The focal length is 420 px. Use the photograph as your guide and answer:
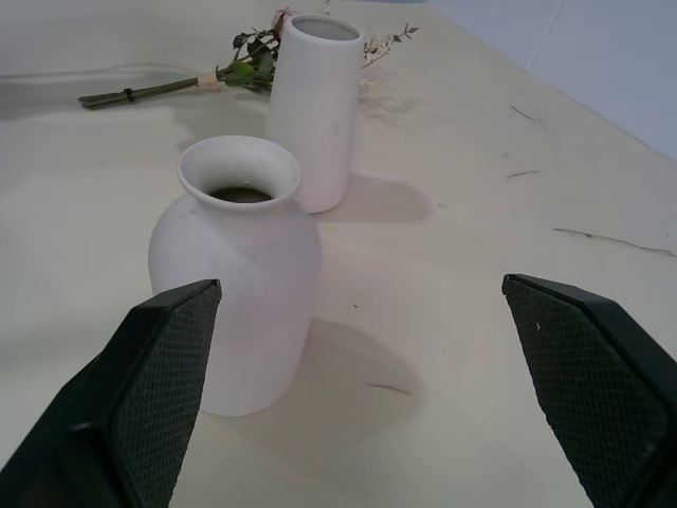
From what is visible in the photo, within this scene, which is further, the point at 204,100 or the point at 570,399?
the point at 204,100

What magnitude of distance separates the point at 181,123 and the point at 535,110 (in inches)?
18.88

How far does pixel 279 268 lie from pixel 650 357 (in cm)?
12.9

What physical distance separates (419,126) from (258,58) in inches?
7.68

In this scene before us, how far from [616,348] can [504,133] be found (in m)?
0.510

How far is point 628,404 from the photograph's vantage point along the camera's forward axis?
0.204 feet

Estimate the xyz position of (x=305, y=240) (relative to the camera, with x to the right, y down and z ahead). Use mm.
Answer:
(-12, -5, 183)

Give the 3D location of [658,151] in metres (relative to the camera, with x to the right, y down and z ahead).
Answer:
(0.445, -0.137, 0.565)

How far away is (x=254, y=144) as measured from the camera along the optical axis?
186mm

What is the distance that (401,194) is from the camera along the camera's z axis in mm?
385

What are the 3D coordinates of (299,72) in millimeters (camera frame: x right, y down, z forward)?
(-22, -121, 280)

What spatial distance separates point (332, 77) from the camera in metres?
0.282

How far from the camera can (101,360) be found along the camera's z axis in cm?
6.5

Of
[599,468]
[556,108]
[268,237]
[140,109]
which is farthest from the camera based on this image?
[556,108]

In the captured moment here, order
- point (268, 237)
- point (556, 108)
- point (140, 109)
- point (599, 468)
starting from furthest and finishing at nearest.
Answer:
1. point (556, 108)
2. point (140, 109)
3. point (268, 237)
4. point (599, 468)

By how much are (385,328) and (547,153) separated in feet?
1.189

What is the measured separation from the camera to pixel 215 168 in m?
0.183

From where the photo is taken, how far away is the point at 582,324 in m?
0.073

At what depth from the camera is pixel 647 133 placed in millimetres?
575

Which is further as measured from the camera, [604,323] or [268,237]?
[268,237]

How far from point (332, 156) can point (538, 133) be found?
35.5cm

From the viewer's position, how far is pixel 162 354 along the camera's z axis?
7.0cm

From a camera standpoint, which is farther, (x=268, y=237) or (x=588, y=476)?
(x=268, y=237)
